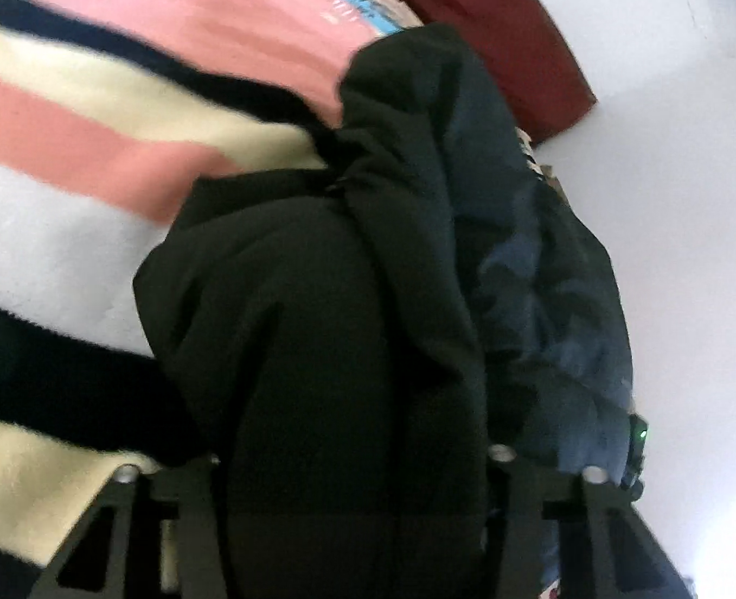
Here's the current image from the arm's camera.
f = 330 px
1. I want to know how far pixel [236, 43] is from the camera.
0.179 metres from the camera.
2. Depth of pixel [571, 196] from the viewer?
That's 1.242 metres.
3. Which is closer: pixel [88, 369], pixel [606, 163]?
Pixel [88, 369] is closer to the camera.
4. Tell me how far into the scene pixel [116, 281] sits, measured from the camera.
It's roughly 0.098 metres from the lens.
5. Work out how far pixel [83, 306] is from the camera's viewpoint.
The camera is 0.086 metres from pixel [83, 306].
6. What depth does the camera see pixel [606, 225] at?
Depth: 1.068 metres.
